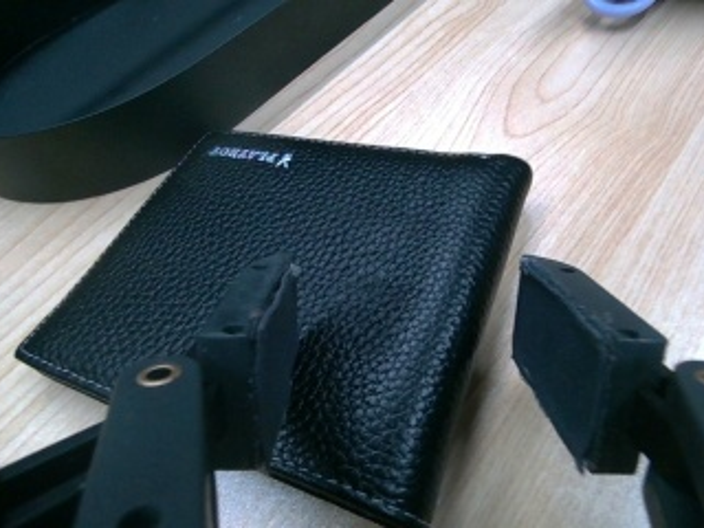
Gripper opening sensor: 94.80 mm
Operator: How far back is the tray wall at x=60, y=166 relative to the wallet at x=357, y=240, as seen by the camera? Use mm.
Robot: 37 millimetres
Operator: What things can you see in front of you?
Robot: Wallet, dark tray, blue object, wooden table, gripper fingers
Operator: Between the spot at x=306, y=471 and the spot at x=421, y=124, which is nearer the lens?
Robot: the spot at x=306, y=471
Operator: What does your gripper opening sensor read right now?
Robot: My gripper opening sensor reads 94.80 mm.
Operator: How far away from the viewer does the spot at x=630, y=449 sit? Use mm.
Robot: 69 millimetres
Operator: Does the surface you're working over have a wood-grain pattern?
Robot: Yes, it does.
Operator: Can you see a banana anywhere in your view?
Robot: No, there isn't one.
